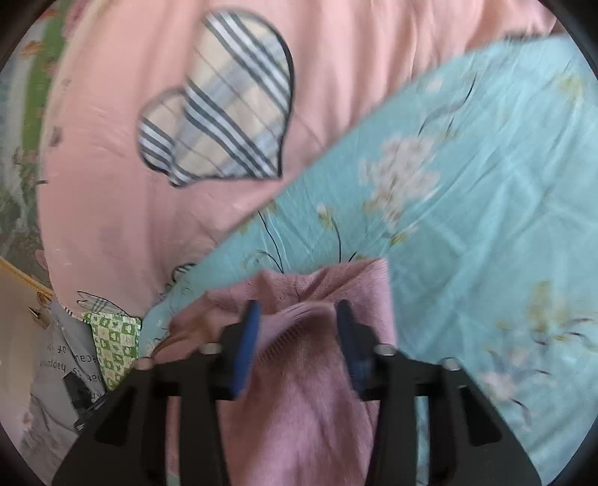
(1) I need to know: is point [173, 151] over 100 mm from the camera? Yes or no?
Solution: Yes
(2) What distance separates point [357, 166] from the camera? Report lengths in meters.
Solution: Looks like 0.20 m.
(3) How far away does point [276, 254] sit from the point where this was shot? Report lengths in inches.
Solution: I'd say 10 in.
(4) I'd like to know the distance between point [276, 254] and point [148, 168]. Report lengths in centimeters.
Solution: I'd say 19 cm.
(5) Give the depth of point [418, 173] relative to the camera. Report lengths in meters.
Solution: Looks like 0.16 m.
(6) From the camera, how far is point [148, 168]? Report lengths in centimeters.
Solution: The depth is 22 cm.
